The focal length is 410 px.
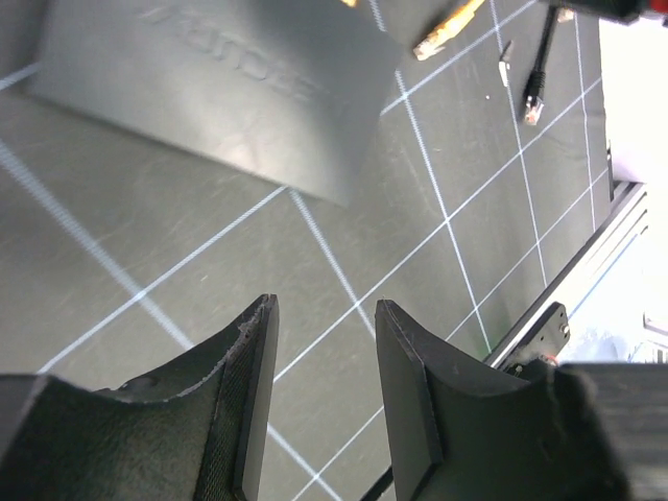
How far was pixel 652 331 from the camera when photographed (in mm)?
676

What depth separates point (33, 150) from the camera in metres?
0.175

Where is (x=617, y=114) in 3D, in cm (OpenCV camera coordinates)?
(31.1, -15.3, 44.7)

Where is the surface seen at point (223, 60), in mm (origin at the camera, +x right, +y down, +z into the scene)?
(-50, -87, 184)

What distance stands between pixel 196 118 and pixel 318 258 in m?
0.122

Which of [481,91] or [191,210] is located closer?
[191,210]

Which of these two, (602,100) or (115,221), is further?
(602,100)

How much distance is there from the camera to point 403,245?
316 millimetres

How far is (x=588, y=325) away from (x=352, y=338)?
0.407 m

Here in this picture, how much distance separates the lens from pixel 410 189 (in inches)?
11.98

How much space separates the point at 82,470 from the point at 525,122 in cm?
39.9

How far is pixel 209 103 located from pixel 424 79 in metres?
0.163

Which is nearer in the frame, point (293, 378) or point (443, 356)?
point (443, 356)

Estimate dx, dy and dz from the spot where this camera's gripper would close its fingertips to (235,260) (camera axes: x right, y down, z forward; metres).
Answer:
(-0.055, -0.014, 0.092)

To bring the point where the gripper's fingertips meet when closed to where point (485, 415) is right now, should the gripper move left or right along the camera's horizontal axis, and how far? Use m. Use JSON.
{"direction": "right", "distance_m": 0.021}

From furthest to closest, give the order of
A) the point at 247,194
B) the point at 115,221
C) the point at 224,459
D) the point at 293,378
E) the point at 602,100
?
the point at 602,100, the point at 293,378, the point at 247,194, the point at 115,221, the point at 224,459

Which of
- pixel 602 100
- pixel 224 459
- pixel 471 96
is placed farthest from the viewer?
pixel 602 100

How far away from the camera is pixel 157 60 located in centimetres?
17.0

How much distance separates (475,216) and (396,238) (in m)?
0.091

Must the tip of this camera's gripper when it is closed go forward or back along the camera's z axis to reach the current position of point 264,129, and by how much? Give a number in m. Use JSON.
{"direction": "forward", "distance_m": 0.055}

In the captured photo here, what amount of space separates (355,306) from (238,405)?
225 mm

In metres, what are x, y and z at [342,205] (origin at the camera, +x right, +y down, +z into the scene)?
(0.005, -0.028, 0.243)

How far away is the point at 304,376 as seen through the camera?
0.296 meters

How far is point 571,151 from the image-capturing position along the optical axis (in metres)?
0.415

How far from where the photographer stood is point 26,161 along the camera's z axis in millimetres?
174

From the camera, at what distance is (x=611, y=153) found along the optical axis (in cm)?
47.4

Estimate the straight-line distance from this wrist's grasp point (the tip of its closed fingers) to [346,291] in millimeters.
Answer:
148
